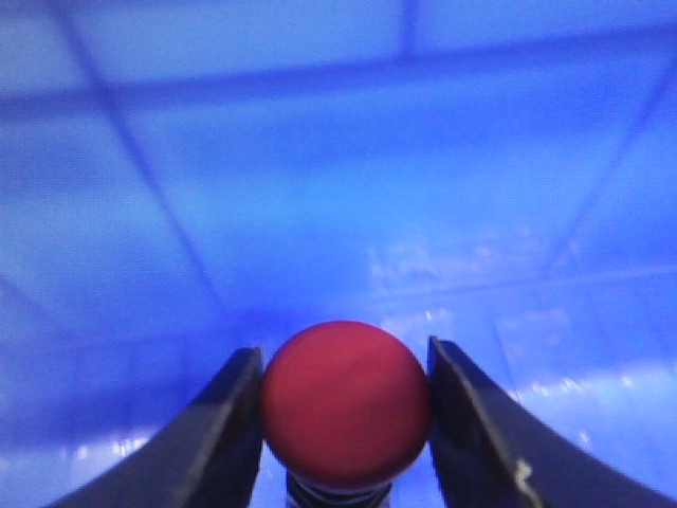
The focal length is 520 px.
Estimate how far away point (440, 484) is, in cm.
10.5
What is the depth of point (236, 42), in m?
0.116
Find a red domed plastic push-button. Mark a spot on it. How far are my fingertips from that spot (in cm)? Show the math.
Where the fingertips would meet: at (348, 384), depth ≈ 11.7 cm
Red domed plastic push-button: at (346, 396), depth ≈ 10.0 cm
Ahead = object depth − fingertip depth = 10.0 − 11.7 = -1.7 cm
Right of the fingertips ≈ -0.1 cm
Down from the fingertips ≈ -0.2 cm
Straight-line distance = √(ahead² + right² + down²) = √((-1.7)² + (-0.1)² + (-0.2)²) = 1.7 cm
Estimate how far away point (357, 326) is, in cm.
11.0
